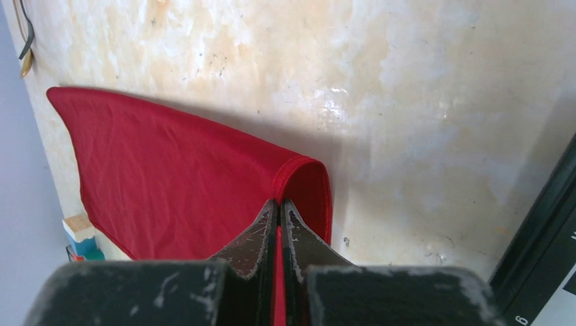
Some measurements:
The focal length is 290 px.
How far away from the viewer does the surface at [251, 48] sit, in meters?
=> 0.175 meters or so.
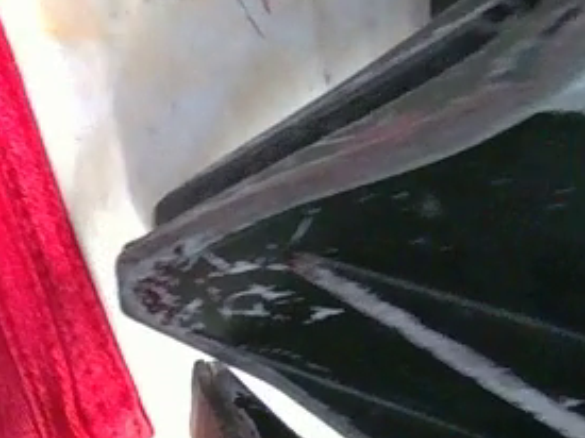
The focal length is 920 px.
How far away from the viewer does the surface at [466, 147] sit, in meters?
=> 0.100 meters or so.
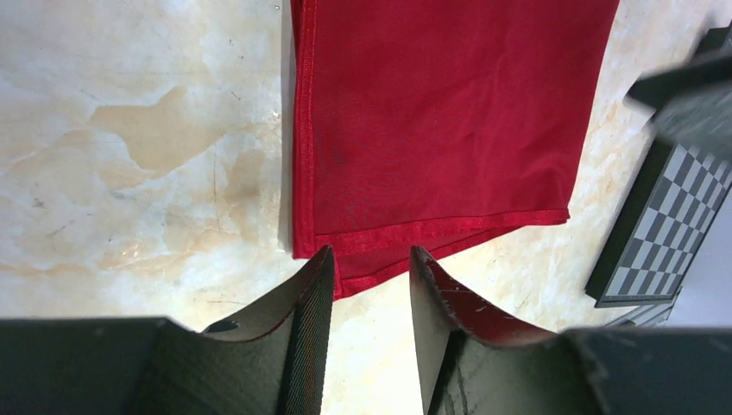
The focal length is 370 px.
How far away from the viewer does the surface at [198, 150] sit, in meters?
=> 0.148 meters or so.
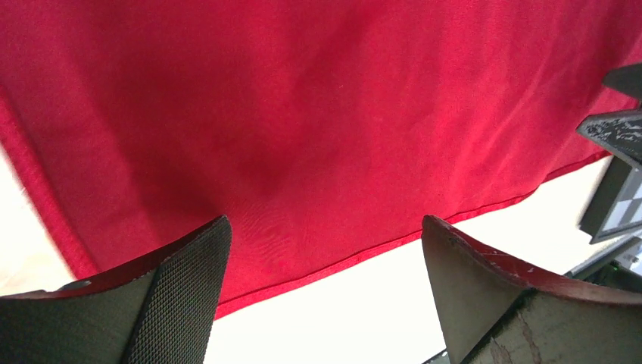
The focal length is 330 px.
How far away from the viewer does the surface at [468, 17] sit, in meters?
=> 0.177 meters or so.
